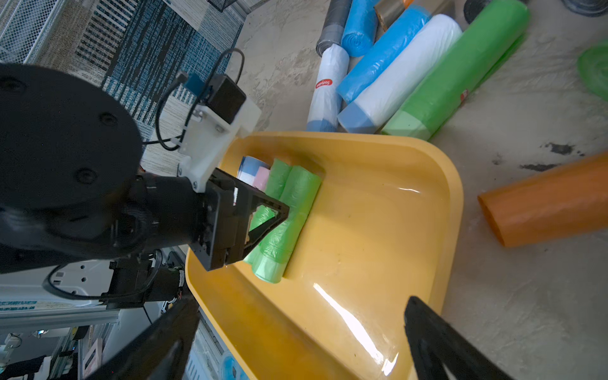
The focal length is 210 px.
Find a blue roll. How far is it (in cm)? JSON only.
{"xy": [357, 37], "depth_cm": 31.7}
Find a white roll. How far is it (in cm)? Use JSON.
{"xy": [326, 103], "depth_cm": 30.8}
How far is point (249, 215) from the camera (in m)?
0.189
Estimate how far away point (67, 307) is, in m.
0.600
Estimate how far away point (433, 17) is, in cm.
23.5
